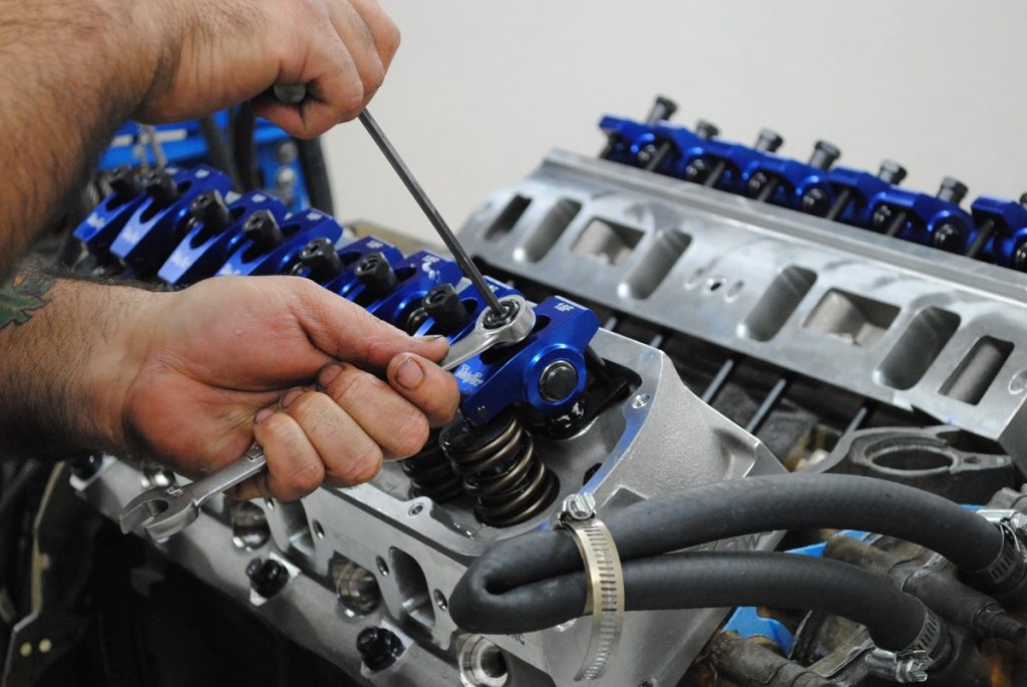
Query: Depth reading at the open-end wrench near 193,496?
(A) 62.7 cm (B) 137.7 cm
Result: A
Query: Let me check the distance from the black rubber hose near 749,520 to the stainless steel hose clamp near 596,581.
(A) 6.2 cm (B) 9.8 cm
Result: A
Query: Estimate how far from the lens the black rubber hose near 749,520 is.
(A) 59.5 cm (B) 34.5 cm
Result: A
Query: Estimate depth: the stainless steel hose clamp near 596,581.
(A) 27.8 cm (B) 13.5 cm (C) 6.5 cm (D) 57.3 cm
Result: D
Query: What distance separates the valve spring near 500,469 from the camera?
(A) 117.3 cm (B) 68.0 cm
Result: B
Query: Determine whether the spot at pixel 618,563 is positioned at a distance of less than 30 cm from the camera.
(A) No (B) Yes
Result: A
